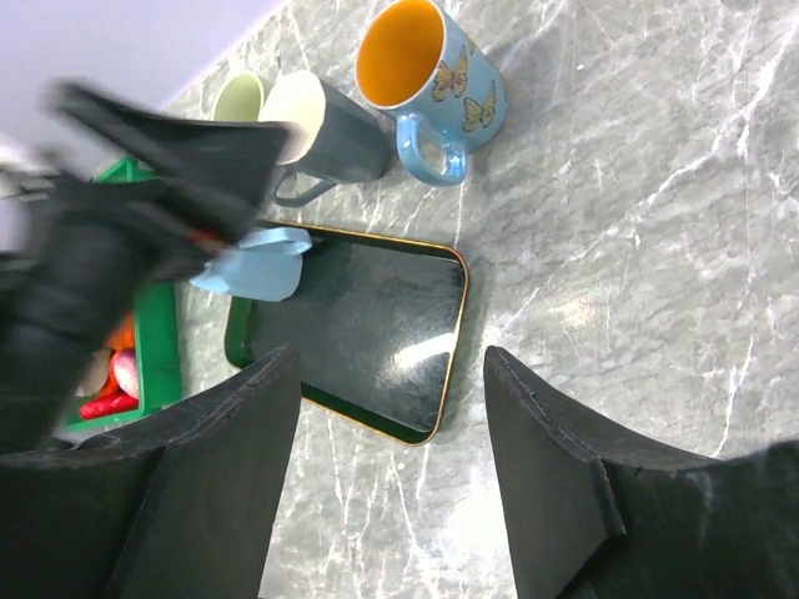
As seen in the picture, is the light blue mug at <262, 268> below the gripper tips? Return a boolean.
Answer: False
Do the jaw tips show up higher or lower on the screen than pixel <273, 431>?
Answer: Higher
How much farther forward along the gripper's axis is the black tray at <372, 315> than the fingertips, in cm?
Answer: About 22.4cm
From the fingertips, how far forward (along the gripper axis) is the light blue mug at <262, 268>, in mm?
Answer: About 272mm
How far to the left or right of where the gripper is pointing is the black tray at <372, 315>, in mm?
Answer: Left by 33mm
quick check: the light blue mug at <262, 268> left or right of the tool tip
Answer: Left
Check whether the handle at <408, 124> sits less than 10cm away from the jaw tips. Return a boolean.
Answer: False
